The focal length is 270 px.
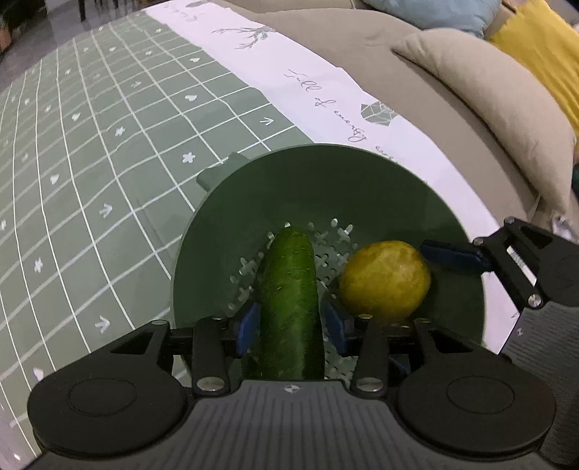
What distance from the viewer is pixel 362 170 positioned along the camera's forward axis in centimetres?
18.6

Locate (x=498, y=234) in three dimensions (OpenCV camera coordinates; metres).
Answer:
(0.128, -0.004, 0.131)

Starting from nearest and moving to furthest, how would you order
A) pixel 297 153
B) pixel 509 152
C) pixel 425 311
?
pixel 297 153
pixel 425 311
pixel 509 152

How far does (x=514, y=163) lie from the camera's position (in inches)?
13.77

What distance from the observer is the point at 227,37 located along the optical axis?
36.3 cm

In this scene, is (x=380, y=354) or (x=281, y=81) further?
(x=281, y=81)

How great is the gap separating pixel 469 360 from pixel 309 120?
0.294 m

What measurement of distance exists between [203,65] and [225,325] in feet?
1.224

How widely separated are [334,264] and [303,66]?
30.6cm

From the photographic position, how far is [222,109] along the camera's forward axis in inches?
11.05

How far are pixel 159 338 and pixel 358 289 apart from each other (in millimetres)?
131

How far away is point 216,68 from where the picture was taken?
317mm

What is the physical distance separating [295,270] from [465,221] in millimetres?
238

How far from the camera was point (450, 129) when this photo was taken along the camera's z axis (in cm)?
34.1

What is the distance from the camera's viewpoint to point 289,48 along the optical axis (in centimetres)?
36.4

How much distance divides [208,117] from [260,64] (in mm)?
140

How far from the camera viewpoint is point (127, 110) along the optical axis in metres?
0.264

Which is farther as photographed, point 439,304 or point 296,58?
point 296,58

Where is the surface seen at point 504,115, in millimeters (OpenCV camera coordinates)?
(356, -211, 307)

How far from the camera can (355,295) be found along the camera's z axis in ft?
0.580

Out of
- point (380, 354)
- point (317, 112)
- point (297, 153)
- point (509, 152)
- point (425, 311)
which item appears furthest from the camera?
point (509, 152)

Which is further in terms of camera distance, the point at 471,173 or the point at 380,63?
the point at 380,63

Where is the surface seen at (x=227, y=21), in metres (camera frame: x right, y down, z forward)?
(-0.127, -0.439, 0.395)
